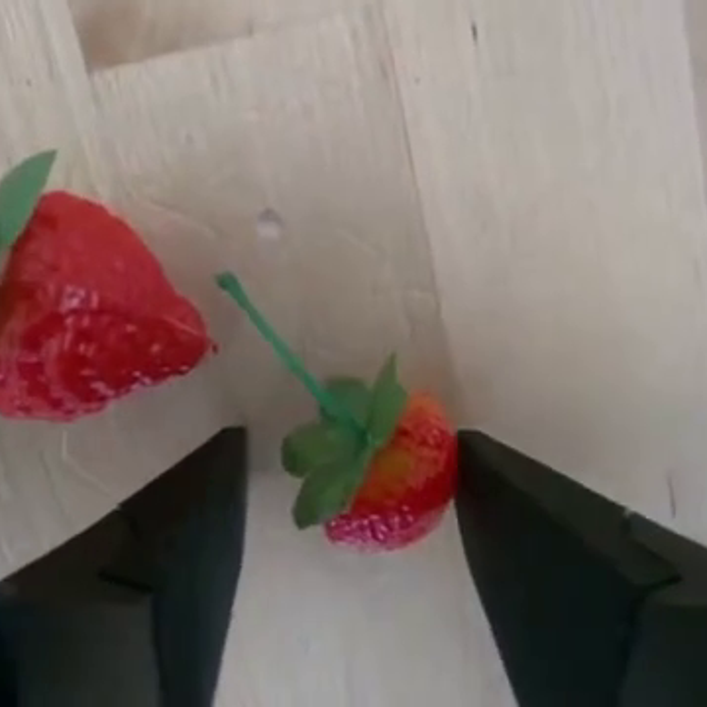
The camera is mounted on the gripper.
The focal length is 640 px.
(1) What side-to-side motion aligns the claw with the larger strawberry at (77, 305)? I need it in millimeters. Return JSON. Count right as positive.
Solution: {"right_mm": -38}
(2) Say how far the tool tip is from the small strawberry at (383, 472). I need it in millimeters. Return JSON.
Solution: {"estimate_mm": 13}
